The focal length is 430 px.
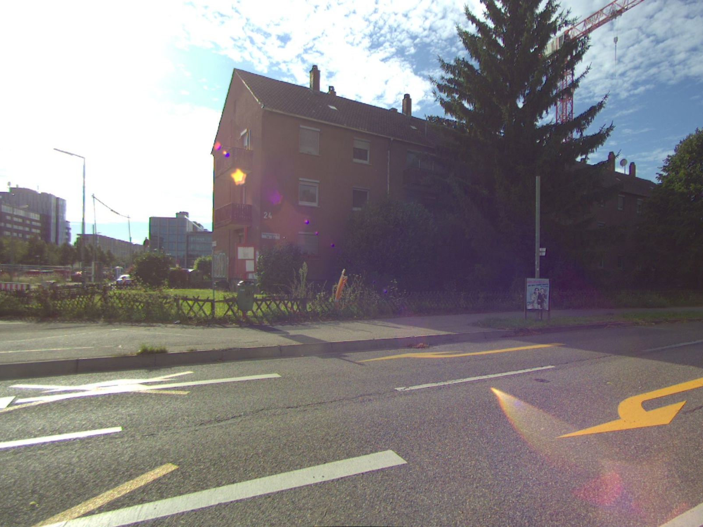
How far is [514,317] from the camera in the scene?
11.6m

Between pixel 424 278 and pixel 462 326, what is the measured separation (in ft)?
35.1

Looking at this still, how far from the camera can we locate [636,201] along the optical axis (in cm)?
4374

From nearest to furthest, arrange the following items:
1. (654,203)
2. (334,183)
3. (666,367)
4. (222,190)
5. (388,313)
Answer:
(666,367), (388,313), (334,183), (222,190), (654,203)

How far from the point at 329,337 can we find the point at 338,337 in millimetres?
233

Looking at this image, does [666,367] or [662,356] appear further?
[662,356]

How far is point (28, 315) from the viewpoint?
12213 millimetres

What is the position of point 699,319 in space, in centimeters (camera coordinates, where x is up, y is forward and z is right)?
(-167, 1321, 1081)

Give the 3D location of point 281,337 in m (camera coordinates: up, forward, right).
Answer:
(-1.32, 8.07, -1.30)

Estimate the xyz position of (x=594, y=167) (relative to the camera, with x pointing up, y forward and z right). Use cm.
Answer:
(393, 1817, 1033)

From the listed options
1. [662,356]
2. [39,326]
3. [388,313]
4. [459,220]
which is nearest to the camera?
[662,356]

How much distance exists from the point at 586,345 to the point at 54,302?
1390 centimetres

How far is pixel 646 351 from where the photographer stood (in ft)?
25.0

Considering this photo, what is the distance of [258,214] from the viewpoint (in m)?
22.2

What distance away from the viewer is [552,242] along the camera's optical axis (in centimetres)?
1969

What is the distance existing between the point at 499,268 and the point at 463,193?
5.11 meters

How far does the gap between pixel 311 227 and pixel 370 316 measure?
12.4 meters

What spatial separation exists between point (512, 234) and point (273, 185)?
1203 centimetres

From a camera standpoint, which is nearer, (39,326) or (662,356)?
(662,356)

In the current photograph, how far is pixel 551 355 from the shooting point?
23.9 feet

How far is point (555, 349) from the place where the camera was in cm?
792

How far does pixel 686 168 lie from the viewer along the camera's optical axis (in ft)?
110

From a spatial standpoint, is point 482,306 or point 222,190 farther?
point 222,190
